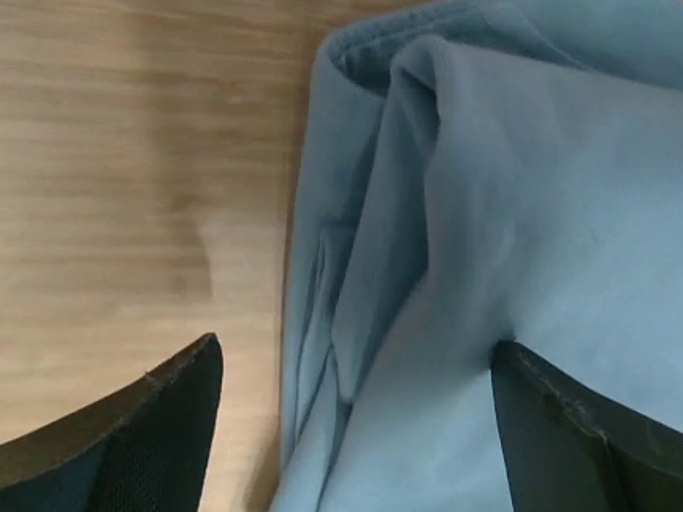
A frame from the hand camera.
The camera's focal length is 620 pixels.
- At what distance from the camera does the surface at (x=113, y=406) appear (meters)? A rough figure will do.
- 0.10 meters
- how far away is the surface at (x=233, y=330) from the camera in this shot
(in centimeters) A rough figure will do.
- 17 centimeters
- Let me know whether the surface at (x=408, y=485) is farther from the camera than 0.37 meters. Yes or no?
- no
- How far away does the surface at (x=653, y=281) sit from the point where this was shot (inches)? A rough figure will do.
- 6 inches
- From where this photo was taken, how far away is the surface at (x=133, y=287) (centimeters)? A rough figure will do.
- 16 centimeters
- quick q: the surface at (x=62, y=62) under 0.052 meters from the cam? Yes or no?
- no
